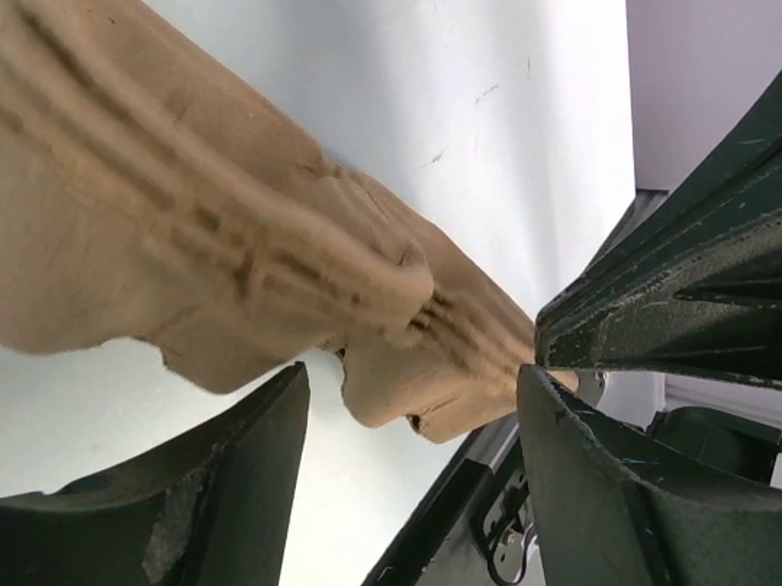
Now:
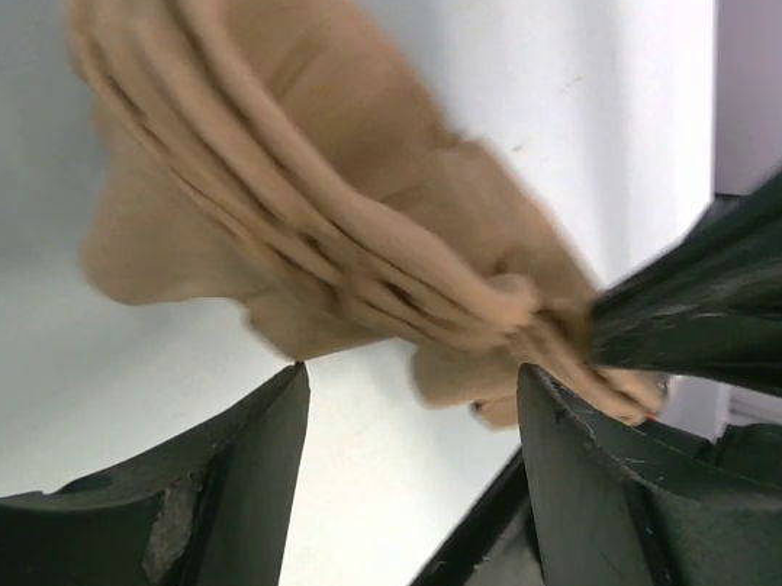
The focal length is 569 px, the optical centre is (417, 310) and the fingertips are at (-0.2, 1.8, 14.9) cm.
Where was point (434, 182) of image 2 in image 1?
[325, 199]
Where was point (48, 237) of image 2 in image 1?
out of view
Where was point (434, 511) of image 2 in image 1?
[379, 519]
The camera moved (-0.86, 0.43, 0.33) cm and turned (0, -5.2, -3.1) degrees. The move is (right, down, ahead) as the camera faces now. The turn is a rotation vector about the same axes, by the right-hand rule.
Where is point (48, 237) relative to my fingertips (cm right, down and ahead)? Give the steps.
In image 1: out of view, so can't triangulate
Depth ≈ 13.4 cm
Right of the camera = (x - centre x) * depth / focal length = (48 - 417) * 13.4 / 569 = -8.7 cm
Down from the camera = (y - centre y) * depth / focal length = (237 - 310) * 13.4 / 569 = -1.7 cm
Offset = (right, down, depth) - fingertips = (-8.7, -1.7, 13.4) - (-0.2, 1.8, 14.9) = (-8.5, -3.5, -1.5) cm
Between the fingers? no
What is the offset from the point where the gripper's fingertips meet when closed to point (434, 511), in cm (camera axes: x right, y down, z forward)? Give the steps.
In image 1: (379, 519)
Lens distortion: small, but there's too little parallax to triangulate reliably
Depth ≈ 28.2 cm
Right of the camera = (x - centre x) * depth / focal length = (434 - 417) * 28.2 / 569 = 0.8 cm
Down from the camera = (y - centre y) * depth / focal length = (511 - 310) * 28.2 / 569 = 10.0 cm
Offset = (right, down, depth) - fingertips = (0.8, 10.0, 28.2) - (-0.2, 1.8, 14.9) = (1.0, 8.2, 13.3) cm
Between the fingers? no
